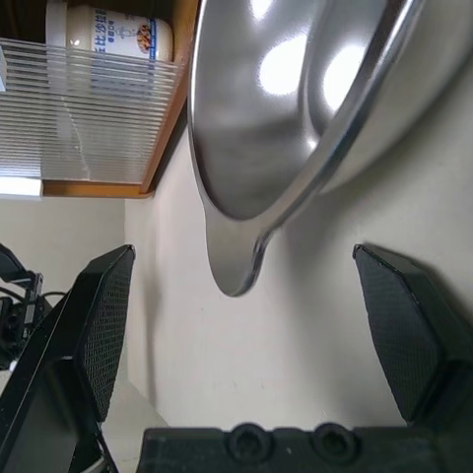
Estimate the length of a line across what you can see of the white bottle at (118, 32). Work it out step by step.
Real span: about 8.9 cm
Opposite edges: (47, 22), (172, 40)
Span in the image = sqrt((172 - 47)^2 + (40 - 22)^2) = 126 px
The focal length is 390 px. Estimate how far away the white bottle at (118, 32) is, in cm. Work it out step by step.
Distance = focal length * real span / span in the image = 390 * 8.9 / 126 = 27.5 cm
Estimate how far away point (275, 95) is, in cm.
16.8
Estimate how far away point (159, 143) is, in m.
0.354
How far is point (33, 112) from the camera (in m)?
0.306
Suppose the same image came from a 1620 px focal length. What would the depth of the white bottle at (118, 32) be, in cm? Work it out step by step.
Distance = focal length * real span / span in the image = 1620 * 8.9 / 126 = 114.4 cm
